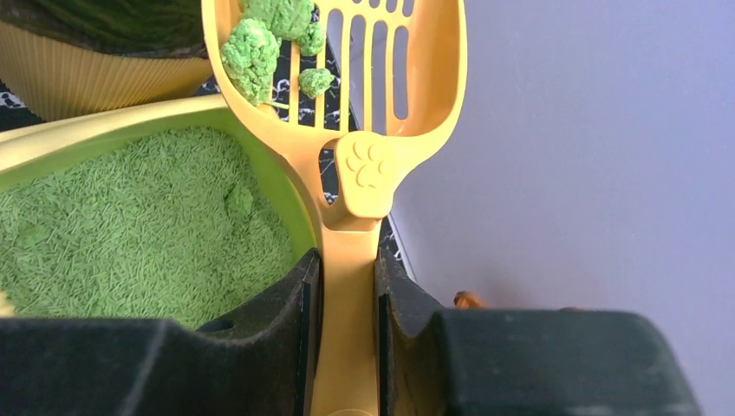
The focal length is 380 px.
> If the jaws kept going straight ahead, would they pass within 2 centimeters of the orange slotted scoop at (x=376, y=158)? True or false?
false
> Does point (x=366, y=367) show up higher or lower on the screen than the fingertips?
lower
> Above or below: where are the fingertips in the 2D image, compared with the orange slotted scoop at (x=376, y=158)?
below
